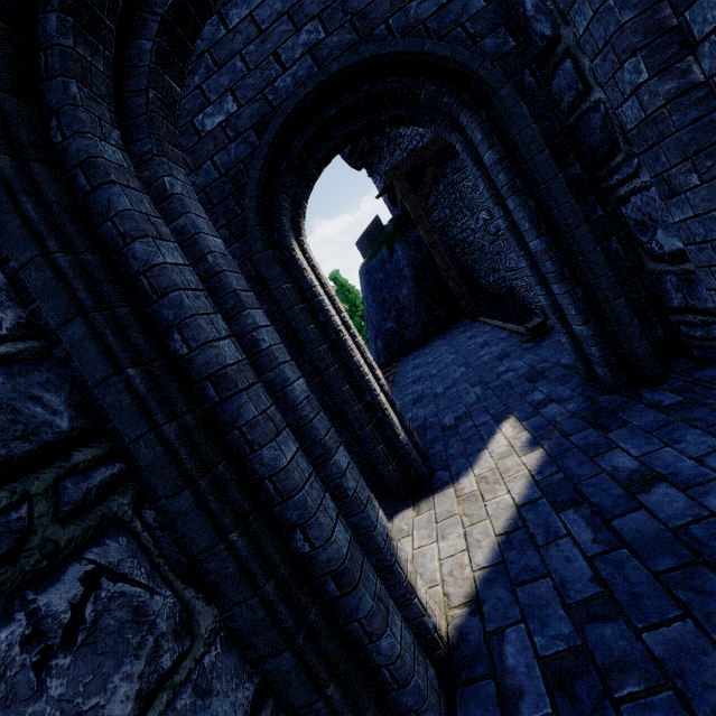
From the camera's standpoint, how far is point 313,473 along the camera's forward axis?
1.43 metres

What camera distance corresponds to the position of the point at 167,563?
1.38m

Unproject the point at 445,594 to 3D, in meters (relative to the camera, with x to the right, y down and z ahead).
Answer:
(0.48, 1.29, 1.96)

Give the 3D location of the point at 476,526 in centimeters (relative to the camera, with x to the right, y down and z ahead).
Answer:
(77, 109, 233)

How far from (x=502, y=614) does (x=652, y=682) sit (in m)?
0.59

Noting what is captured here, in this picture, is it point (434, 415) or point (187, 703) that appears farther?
point (434, 415)

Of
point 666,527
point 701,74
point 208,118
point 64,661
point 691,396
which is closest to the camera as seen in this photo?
point 64,661

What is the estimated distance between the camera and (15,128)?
109cm

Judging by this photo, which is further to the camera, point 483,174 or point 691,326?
point 483,174

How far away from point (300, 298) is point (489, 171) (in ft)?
6.50

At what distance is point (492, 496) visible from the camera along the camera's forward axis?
8.28ft

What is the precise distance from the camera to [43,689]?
924mm

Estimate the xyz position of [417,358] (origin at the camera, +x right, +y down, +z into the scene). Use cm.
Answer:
(168, 0, 1012)

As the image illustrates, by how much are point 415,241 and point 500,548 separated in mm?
11361

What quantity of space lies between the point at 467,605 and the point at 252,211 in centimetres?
304

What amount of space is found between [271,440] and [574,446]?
2.27 metres

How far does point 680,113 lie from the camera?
1.22 m

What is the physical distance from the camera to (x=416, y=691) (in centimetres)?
133

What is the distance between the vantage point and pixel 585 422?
275 centimetres

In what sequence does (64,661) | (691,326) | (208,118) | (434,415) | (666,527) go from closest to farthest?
(64,661), (666,527), (691,326), (208,118), (434,415)

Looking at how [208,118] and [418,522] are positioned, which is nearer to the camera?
[418,522]

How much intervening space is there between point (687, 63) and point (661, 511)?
184 cm

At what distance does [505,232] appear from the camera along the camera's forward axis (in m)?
3.29
